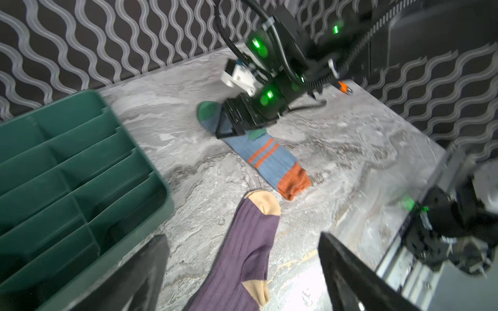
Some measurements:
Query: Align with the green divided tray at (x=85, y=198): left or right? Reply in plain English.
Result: Hmm, left.
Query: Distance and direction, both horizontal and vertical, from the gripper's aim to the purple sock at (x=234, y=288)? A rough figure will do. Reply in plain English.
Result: Shift 1 inch left and 10 inches down.
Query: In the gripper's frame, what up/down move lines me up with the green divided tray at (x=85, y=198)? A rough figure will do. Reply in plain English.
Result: The TCP, moving up or down in the end effector's frame to center on the green divided tray at (x=85, y=198), needs to go 5 inches down.
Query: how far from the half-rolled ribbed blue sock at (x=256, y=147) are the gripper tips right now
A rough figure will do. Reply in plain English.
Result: The half-rolled ribbed blue sock at (x=256, y=147) is 14 inches away.
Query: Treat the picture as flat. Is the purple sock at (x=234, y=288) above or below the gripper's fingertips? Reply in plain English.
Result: In the picture, the purple sock at (x=234, y=288) is below the gripper's fingertips.
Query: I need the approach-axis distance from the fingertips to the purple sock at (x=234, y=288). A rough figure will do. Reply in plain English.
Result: Approximately 4 inches.
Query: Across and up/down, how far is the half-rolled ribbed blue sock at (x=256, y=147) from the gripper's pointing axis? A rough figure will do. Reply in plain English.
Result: In gripper coordinates, pointing the fingers straight at the half-rolled ribbed blue sock at (x=256, y=147) calls for a shift of 1 inch right and 4 inches down.
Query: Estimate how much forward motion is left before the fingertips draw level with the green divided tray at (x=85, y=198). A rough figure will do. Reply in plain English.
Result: 7 inches ahead.
